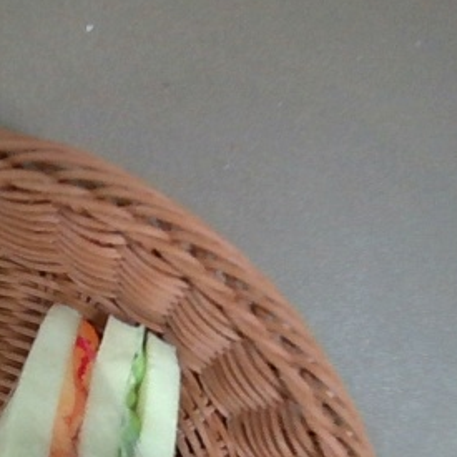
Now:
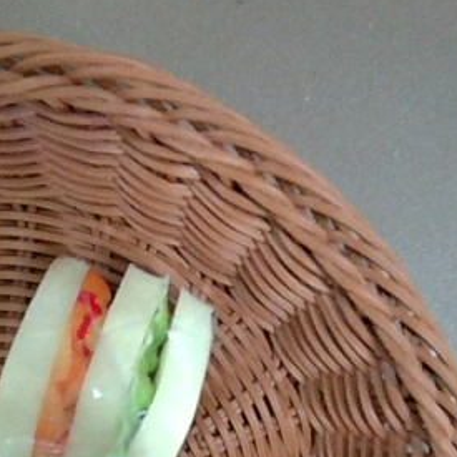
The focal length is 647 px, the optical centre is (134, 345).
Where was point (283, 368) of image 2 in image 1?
[211, 405]
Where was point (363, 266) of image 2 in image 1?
[267, 320]
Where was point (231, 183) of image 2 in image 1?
[152, 250]
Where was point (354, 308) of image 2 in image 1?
[261, 356]
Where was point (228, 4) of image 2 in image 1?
[156, 85]
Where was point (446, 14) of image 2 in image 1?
[344, 95]
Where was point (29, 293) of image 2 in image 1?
out of view
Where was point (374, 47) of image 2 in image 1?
[284, 122]
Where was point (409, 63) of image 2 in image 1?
[315, 137]
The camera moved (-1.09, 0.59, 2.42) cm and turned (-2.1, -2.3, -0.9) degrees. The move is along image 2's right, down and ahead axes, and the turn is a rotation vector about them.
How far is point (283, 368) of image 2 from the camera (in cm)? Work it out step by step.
In image 1: (211, 405)
Lens distortion: small
Corrected for the turn = (211, 405) rotated by (2.1, 2.3, 0.9) degrees = (236, 383)
Shift in x = 236 - 283 = -47 px
Pixels from centre = 236 - 134 = 102 px
Depth = (focal length * move right - pixels from centre * move ahead) / shift = (647 * (-1.09) - 102 * 2.42) / (-47) = (-705.23 - 246.84) / (-47) = -952.07 / (-47) = 20.3 cm
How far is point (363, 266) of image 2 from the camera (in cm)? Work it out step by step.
In image 1: (267, 320)
Lens distortion: small
Corrected for the turn = (267, 320) rotated by (2.1, 2.3, 0.9) degrees = (295, 298)
Shift in x = 295 - 363 = -68 px
Pixels from centre = 295 - 134 = 161 px
Depth = (focal length * move right - pixels from centre * move ahead) / shift = (647 * (-1.09) - 161 * 2.42) / (-68) = (-705.23 - 389.62) / (-68) = -1094.85 / (-68) = 16.1 cm
